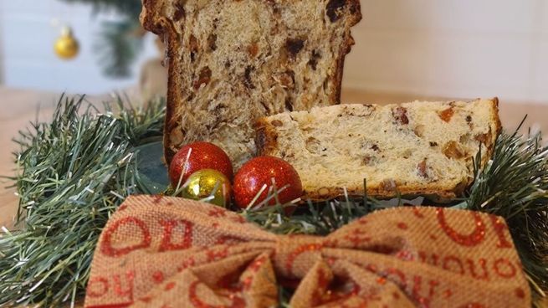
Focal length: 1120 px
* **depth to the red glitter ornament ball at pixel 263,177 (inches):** 25
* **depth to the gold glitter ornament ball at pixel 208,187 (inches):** 26
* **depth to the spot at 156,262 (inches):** 22
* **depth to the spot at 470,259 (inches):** 22
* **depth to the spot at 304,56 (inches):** 30
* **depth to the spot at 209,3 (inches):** 29
